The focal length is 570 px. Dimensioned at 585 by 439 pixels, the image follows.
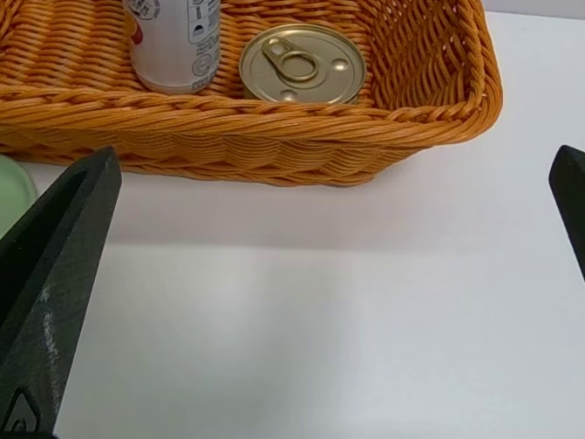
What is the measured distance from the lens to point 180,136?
25.6 centimetres

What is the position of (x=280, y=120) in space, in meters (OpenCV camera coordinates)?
(-0.005, -0.040, 0.228)

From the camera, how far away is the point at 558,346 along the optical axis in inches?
11.40

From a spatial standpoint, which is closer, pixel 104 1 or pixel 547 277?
pixel 547 277

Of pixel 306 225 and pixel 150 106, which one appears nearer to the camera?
pixel 150 106

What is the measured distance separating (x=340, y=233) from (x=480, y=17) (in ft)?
0.429

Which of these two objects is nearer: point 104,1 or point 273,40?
point 273,40

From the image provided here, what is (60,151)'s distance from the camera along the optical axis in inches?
11.69

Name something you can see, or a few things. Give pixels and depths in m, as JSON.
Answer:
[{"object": "orange-tan basket", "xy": [158, 125], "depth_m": 0.224}, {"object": "pull-tab tin", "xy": [301, 65], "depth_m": 0.304}]

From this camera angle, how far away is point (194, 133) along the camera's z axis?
9.01 inches

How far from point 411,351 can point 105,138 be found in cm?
17.9

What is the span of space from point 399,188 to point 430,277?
0.059 metres

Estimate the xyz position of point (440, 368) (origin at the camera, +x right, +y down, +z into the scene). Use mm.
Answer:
(71, 71, 276)

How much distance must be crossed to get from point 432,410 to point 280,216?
125 millimetres

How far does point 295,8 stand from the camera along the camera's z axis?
372mm

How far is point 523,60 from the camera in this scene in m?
0.402

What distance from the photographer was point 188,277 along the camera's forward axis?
28.8 centimetres

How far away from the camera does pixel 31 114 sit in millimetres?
219
